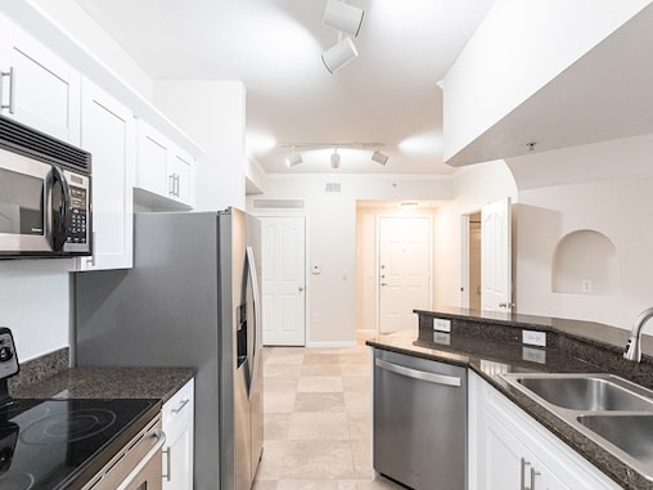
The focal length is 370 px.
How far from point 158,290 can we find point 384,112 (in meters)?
2.49

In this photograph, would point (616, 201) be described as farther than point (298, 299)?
No

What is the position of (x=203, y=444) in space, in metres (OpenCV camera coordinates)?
(-0.60, 0.98, 1.83)

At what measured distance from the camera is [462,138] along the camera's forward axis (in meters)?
2.49

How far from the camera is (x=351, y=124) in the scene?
3725 mm

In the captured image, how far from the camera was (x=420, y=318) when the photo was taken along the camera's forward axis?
281 cm

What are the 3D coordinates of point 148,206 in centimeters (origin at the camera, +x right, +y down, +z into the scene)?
(-123, -27, 262)

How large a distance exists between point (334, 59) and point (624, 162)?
8.73 ft

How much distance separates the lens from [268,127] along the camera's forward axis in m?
3.85

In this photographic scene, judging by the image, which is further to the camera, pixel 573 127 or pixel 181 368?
pixel 573 127

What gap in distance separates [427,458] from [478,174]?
12.8 ft

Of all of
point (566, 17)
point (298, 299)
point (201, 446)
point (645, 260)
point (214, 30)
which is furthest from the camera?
point (298, 299)

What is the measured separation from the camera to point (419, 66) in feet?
8.35

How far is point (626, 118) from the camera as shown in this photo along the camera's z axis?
2084mm

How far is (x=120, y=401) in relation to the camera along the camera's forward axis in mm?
1385

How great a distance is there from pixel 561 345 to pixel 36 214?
2515 mm

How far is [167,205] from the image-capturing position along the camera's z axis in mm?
2587

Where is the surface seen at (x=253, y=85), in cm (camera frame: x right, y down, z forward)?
(-55, -121, 287)

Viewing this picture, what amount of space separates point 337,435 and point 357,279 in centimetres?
397

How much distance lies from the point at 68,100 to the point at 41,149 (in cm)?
30

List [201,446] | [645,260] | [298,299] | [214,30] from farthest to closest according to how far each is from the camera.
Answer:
[298,299]
[645,260]
[214,30]
[201,446]

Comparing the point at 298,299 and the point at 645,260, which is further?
the point at 298,299

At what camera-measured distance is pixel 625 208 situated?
309 centimetres
